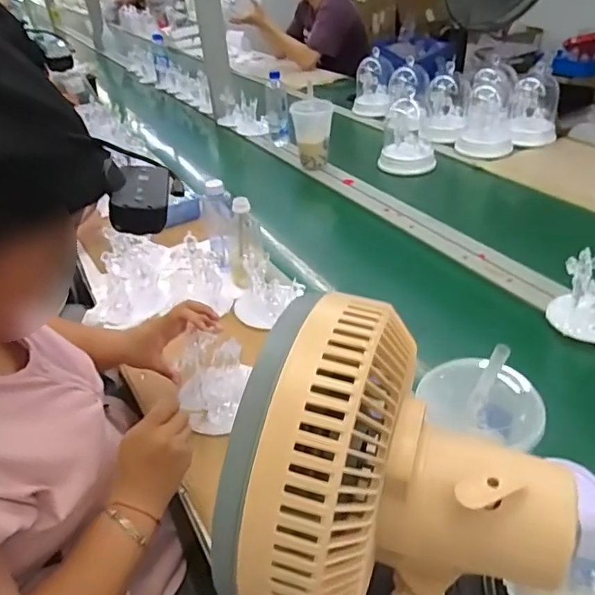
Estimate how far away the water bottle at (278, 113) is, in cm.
160.8
